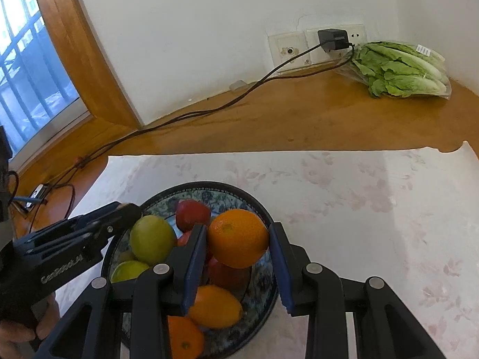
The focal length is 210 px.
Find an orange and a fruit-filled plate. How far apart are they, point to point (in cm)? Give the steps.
Orange: at (237, 235), depth ≈ 10.8 cm
Fruit-filled plate: at (235, 299), depth ≈ 11.9 cm
Difference in the image plane ≈ 4.8 cm
Depth difference = 11.9 − 10.8 = 1.1 cm
Straight-line distance = √(difference in the image plane² + depth difference²) = √(4.8² + 1.1²) = 4.9 cm
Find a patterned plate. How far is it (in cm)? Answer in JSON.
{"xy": [220, 197], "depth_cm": 20.4}
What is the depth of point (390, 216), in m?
0.146
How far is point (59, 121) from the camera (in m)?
0.455
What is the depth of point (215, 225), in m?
0.114
